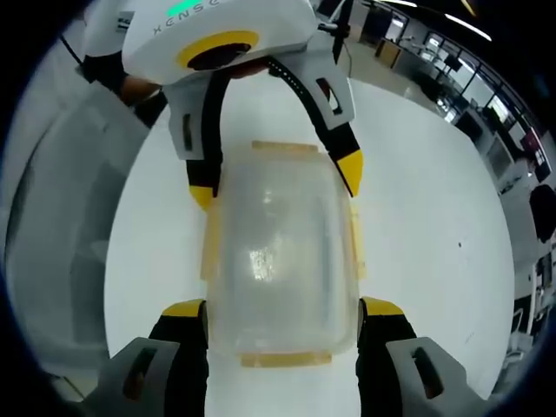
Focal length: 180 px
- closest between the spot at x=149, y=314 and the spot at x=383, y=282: spot at x=149, y=314
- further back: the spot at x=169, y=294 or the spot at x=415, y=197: spot at x=415, y=197
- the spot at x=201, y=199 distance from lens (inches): 5.7
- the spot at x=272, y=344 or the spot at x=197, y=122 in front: spot at x=197, y=122
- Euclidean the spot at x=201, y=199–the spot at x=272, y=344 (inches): 5.6
